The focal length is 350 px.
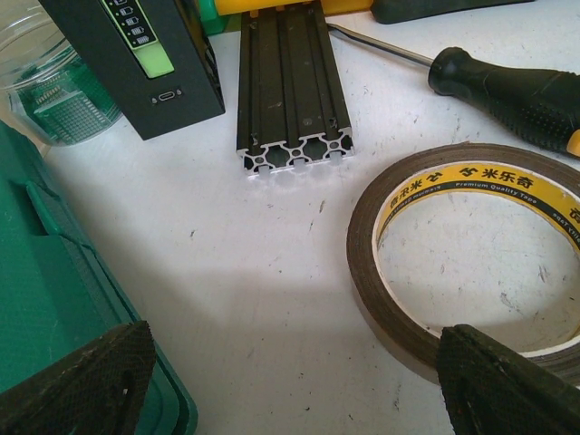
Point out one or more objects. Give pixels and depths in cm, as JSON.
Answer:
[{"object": "black extrusion", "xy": [288, 91], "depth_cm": 20.2}, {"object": "brown tape roll", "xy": [471, 263], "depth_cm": 14.3}, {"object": "screwdriver", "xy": [517, 101], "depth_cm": 15.7}, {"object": "green case", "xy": [54, 309], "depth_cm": 11.6}]

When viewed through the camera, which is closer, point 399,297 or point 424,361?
point 424,361

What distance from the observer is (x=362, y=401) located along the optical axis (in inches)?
4.90

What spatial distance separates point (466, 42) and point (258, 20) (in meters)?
0.14

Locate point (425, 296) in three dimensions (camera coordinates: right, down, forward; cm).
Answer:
(5.1, 3.0, 14.0)

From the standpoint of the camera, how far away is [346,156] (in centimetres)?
18.7

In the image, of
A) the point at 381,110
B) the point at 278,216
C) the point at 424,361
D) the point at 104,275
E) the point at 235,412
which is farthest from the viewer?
the point at 381,110

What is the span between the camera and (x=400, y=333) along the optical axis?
0.375ft

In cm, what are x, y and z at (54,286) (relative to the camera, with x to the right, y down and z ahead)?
(-8.4, 2.3, 12.2)

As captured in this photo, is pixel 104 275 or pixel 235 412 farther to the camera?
pixel 104 275

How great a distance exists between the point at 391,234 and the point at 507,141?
0.08m

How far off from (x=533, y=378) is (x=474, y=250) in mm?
91

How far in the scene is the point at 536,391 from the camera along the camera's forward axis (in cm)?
5.9

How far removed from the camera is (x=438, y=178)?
0.15 metres

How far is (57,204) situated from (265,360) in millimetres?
130

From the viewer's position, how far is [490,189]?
154mm

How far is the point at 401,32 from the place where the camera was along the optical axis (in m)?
0.24

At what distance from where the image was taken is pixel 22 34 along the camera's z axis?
0.25m
